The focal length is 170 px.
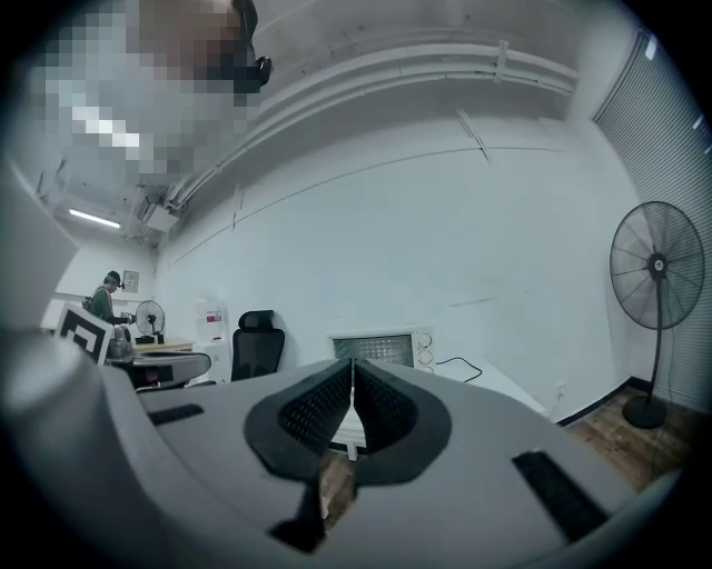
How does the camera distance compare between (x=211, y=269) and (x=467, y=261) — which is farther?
(x=211, y=269)

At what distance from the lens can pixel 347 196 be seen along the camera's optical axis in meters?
1.180

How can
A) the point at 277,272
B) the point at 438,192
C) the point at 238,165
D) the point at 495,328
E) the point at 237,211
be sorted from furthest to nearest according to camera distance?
the point at 238,165 > the point at 237,211 > the point at 277,272 > the point at 438,192 > the point at 495,328

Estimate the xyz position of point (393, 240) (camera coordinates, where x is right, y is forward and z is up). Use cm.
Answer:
(23.6, 102.9, 25.2)

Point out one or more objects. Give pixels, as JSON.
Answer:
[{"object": "standing fan", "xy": [658, 273]}, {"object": "oven", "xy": [379, 349]}]

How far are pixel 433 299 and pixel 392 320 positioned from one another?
27.1cm

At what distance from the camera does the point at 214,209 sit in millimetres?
1879

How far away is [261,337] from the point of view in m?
1.138

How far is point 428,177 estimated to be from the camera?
1.001 metres

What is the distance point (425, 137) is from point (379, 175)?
534 mm

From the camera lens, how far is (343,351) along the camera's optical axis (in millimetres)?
661

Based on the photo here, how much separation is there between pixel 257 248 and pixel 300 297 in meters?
0.702

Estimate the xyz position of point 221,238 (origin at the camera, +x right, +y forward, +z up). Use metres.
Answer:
(-1.613, 1.672, 0.506)

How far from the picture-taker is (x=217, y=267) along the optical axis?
1629 millimetres

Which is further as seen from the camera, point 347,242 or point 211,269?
point 211,269

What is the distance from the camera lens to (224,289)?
1529mm

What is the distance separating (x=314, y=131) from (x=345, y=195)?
109.0 cm

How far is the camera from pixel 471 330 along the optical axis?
82.0 centimetres
